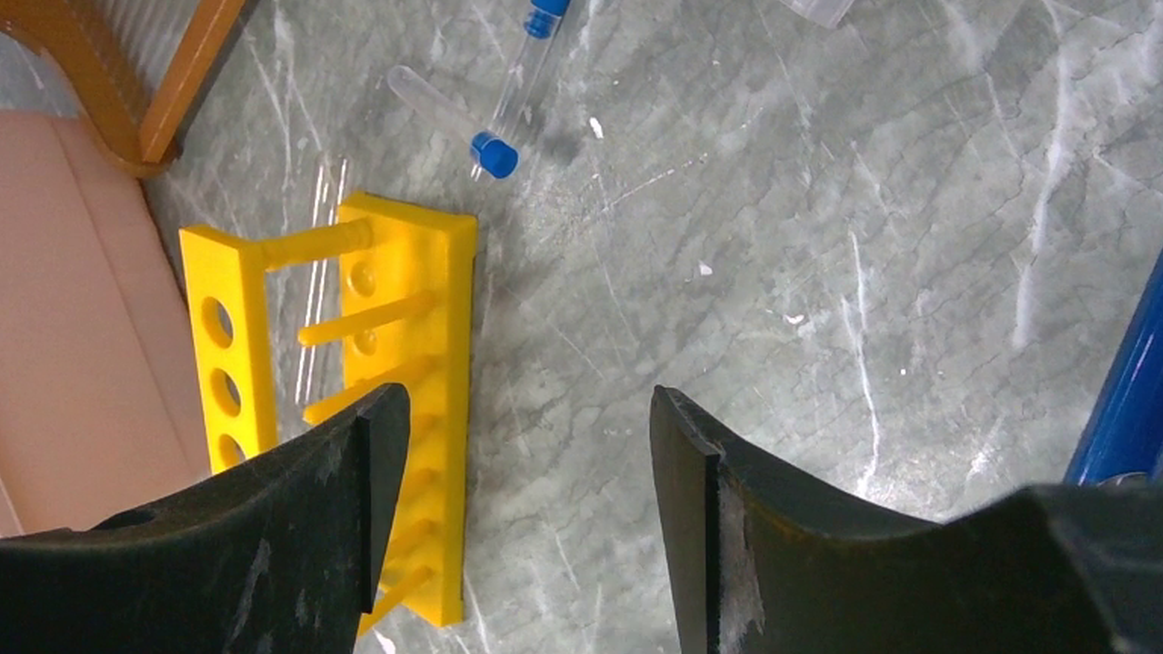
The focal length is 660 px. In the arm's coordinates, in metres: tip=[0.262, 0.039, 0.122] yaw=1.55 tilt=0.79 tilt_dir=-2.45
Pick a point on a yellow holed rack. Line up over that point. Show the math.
Yellow holed rack: at (402, 244)
Going straight down, the gripper lands at: (712, 292)
Error right in the picture ≈ -0.142 m
Error up in the picture ≈ 0.005 m
Picture right, in the arm's axes = (cos(yaw), sin(yaw)) = (cos(1.55), sin(1.55)) = (0.021, 1.000)
Picture up, in the arm's axes = (-sin(yaw), cos(yaw)) = (-1.000, 0.021)
Move = error right × picture right + error up × picture up = -0.142 × (0.021, 1.000) + 0.005 × (-1.000, 0.021) = (-0.008, -0.142) m
Target = tip + move = (0.262, 0.039) + (-0.008, -0.142) = (0.254, -0.103) m
Length of the move = √((-0.008)² + (-0.142)²) = 0.142 m
Lined up before the move (within 0.02 m)? 0.142 ≥ 0.02, so no
